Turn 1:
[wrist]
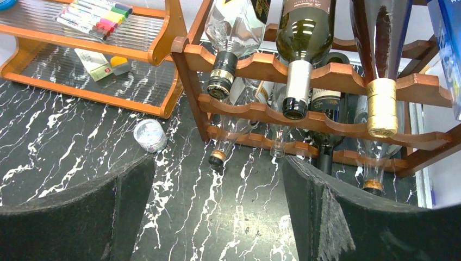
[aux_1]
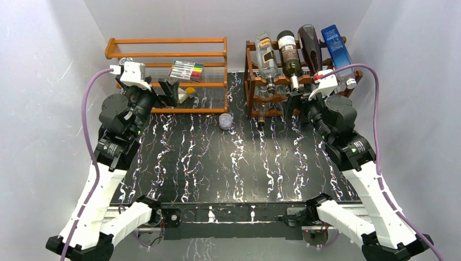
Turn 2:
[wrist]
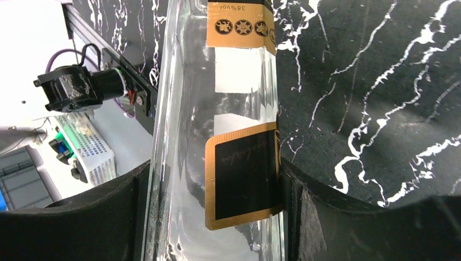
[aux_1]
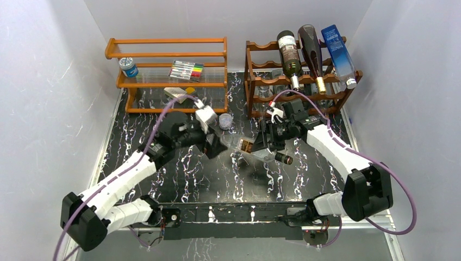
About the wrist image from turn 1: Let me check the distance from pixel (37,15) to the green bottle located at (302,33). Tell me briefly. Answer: roughly 24 in
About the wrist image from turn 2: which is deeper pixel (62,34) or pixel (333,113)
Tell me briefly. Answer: My answer is pixel (62,34).
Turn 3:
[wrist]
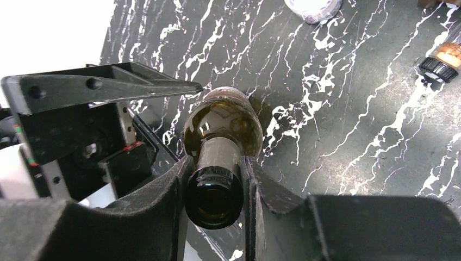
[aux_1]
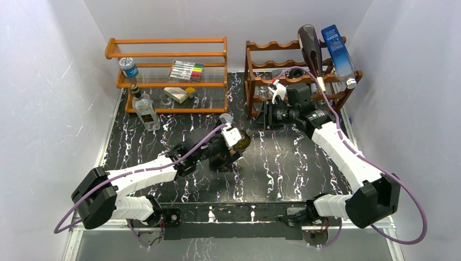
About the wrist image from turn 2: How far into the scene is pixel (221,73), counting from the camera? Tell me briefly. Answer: The camera is 5 in from pixel (221,73).
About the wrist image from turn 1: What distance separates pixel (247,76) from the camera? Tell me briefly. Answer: About 13 in.
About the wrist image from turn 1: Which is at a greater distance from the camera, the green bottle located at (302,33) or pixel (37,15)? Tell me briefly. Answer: Farther: pixel (37,15)
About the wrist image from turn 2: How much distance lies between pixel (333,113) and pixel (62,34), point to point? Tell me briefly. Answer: Estimated: 31 in.
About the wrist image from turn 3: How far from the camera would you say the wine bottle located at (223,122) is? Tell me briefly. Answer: I'd estimate 7 in.
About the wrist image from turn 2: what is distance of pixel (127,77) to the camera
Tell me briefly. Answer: It's roughly 20 in from the lens.
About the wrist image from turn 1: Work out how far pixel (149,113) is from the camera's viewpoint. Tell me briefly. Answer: Maybe 22 in.
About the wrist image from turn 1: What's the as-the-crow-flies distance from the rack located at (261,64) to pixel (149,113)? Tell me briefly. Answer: Looks like 14 in.
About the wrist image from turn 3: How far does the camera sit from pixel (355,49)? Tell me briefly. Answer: Somewhere near 11 in.
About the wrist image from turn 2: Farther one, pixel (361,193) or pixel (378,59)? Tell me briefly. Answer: Pixel (361,193), by depth.
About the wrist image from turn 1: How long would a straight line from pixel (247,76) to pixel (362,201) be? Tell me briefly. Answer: Around 11 in.
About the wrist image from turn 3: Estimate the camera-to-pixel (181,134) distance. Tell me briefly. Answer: Looks like 19 in.
